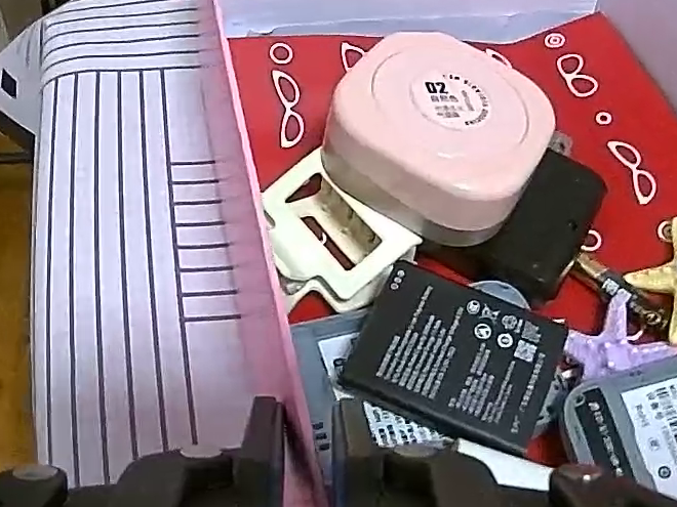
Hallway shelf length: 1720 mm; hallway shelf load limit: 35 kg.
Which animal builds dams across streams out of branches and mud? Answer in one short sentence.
Beavers build dams out of branches and mud.
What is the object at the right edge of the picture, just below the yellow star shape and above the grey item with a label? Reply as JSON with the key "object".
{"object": "purple starfish"}
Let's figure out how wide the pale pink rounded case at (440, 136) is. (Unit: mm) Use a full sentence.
For the pale pink rounded case at (440, 136), the width is 72 mm.
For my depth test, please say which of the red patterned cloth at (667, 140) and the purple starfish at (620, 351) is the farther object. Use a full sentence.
Of the red patterned cloth at (667, 140) and the purple starfish at (620, 351), the camera is farther from the red patterned cloth.
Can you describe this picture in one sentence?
A gripper is positioned over the edge of a pink-sided box holding assorted small items on a red patterned lining, with striped fabric to the left.
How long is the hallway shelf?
The hallway shelf is 1720 mm long.
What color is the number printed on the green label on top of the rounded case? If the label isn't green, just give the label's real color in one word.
White
